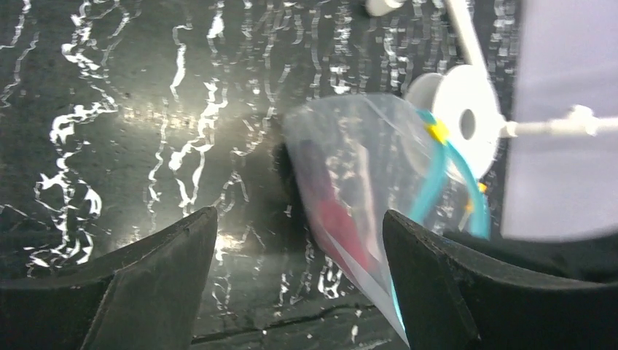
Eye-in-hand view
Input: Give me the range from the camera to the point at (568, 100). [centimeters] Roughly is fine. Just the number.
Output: 71
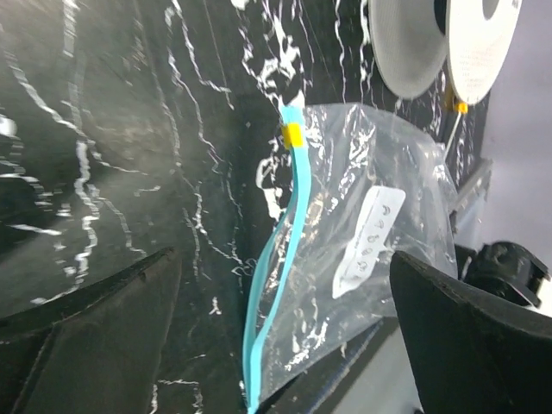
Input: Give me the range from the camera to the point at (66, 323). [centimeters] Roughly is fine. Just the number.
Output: 7
